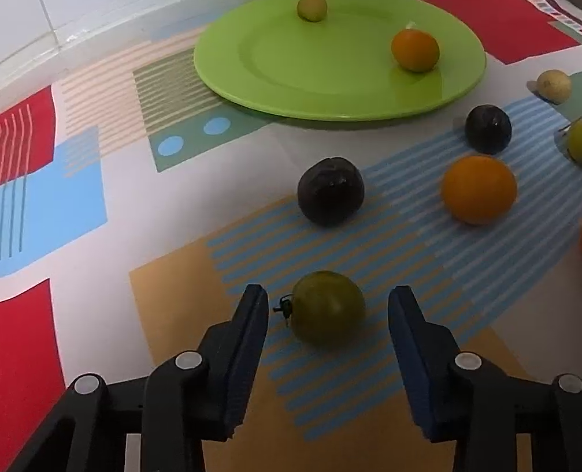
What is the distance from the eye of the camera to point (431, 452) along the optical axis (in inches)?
4.05

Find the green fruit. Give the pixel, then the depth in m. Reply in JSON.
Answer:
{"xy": [328, 307], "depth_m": 0.117}

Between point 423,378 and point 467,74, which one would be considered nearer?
point 423,378

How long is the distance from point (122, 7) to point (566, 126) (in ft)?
1.228

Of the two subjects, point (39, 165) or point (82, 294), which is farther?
point (39, 165)

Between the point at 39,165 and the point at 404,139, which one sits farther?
the point at 39,165

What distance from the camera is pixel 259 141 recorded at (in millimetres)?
195

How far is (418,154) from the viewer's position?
179 mm

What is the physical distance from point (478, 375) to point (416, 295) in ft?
0.227

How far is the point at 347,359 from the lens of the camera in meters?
0.127

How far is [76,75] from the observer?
248mm

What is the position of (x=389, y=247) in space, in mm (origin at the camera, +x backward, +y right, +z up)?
(-150, 43, -6)

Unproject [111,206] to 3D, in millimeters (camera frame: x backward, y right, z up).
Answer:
(-180, -100, 14)

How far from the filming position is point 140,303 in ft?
0.483

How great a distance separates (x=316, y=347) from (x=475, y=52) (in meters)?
0.227

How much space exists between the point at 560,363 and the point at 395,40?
0.215m

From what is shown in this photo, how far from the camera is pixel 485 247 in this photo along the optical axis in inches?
5.68

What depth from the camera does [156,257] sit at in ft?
0.525
